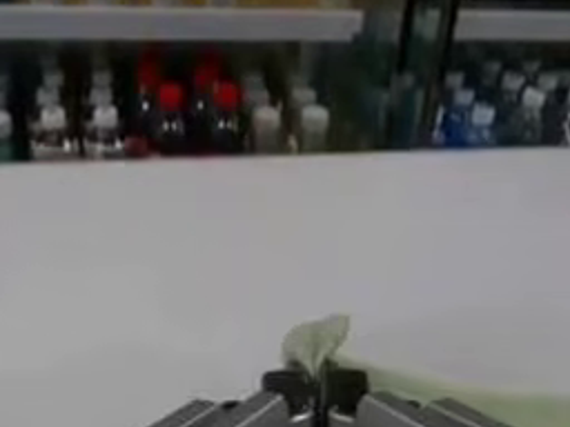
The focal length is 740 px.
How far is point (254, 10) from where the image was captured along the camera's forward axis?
920 mm

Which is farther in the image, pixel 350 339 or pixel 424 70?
pixel 424 70

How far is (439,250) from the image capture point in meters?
0.380

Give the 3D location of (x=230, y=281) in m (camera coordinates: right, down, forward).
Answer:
(-0.026, 0.031, 0.341)

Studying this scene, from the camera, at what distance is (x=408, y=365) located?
30.7 centimetres

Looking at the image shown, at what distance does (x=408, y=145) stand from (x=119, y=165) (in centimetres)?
60.3

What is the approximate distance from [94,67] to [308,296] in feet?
2.685

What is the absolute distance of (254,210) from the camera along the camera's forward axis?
1.293 ft

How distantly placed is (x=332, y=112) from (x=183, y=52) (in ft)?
0.783

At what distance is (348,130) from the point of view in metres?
1.064

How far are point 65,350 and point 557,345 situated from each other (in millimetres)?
211

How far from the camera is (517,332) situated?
0.332 m

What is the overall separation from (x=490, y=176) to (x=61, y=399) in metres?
0.292

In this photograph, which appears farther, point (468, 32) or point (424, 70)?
point (468, 32)

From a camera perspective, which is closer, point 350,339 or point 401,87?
point 350,339

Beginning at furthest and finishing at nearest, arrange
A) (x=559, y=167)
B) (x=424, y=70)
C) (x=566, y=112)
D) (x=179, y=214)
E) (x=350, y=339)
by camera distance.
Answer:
(x=566, y=112) → (x=424, y=70) → (x=559, y=167) → (x=179, y=214) → (x=350, y=339)

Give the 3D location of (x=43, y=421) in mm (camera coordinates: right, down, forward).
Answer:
(-87, 74, 262)

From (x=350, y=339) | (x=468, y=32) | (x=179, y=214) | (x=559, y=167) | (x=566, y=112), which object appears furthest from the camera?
(x=566, y=112)

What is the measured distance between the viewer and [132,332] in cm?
30.5

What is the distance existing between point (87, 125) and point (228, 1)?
24.4 centimetres

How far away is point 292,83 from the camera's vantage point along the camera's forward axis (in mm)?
1125

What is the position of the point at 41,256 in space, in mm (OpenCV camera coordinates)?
(-114, 20, 340)

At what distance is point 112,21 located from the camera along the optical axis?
0.867 meters
